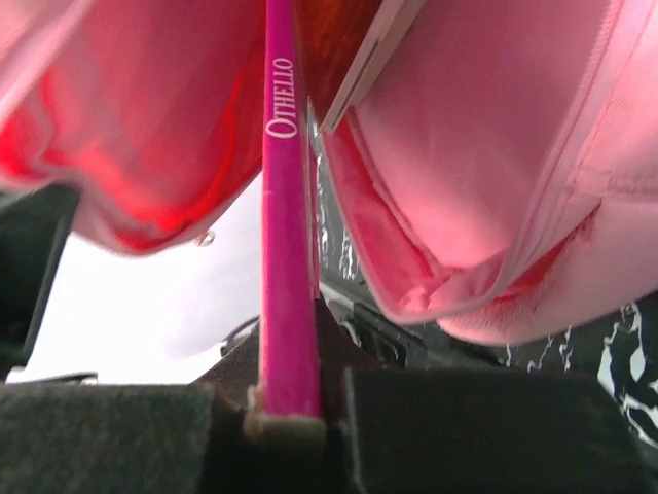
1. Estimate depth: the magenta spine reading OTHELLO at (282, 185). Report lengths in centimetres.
9.7 centimetres
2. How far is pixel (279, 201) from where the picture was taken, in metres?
0.094 metres
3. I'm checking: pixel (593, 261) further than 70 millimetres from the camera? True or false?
True
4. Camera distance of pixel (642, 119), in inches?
4.1 inches
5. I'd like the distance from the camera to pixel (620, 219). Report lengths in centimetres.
11.1 centimetres
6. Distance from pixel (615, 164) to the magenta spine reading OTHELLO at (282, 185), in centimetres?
8.1 centimetres
